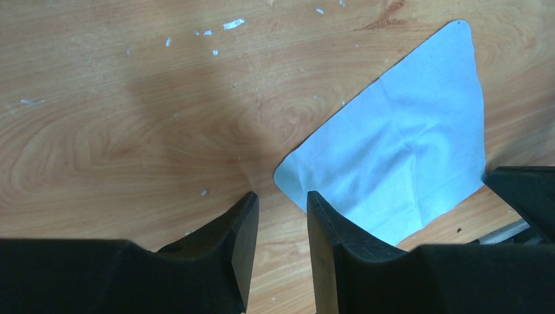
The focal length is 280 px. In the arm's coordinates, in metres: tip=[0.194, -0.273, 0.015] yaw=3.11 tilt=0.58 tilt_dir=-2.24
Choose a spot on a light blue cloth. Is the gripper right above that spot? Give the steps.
Light blue cloth: pixel (392, 159)
Spot straight below the gripper: (277, 189)
Gap right in the picture ≈ 0.074 m
Gap up in the picture ≈ 0.007 m
Picture right, in the arm's axes = (cos(yaw), sin(yaw)) = (cos(3.11), sin(3.11)) = (-1.000, 0.032)
Picture up, in the arm's axes = (-sin(yaw), cos(yaw)) = (-0.032, -1.000)
Move = gap right * picture right + gap up * picture up = 0.074 * (-1.000, 0.032) + 0.007 * (-0.032, -1.000) = (-0.074, -0.005) m
Goal = tip + move = (0.194, -0.273) + (-0.074, -0.005) = (0.120, -0.278) m
Distance to move = sqrt((-0.074)^2 + (-0.005)^2) = 0.074 m
Lined up (within 0.02 m)? 0.074 >= 0.02, so no
